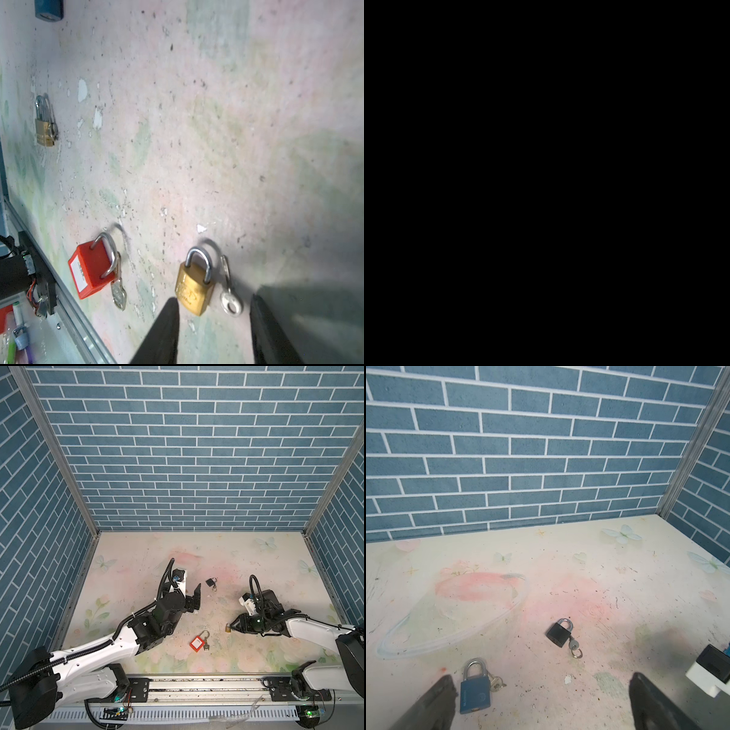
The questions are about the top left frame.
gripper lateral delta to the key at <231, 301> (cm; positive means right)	1
